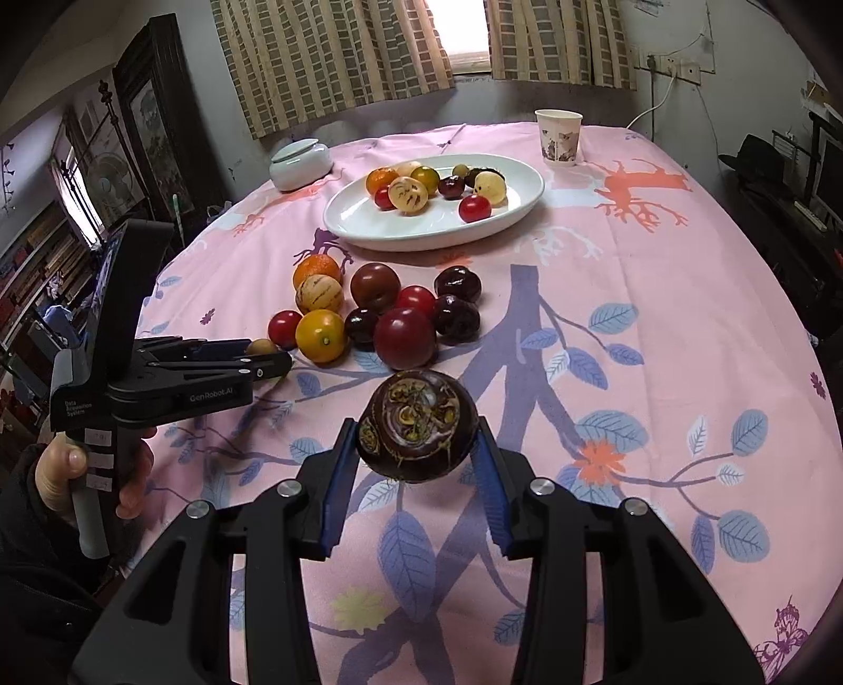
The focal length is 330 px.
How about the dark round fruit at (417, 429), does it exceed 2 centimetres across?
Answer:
yes
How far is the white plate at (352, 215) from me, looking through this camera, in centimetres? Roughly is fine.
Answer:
roughly 38 centimetres
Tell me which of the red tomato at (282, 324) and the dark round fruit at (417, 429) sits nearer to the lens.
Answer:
the dark round fruit
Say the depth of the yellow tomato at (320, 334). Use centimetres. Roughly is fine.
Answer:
roughly 21 centimetres
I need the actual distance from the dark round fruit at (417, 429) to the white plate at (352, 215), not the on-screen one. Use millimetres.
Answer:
roughly 343 millimetres
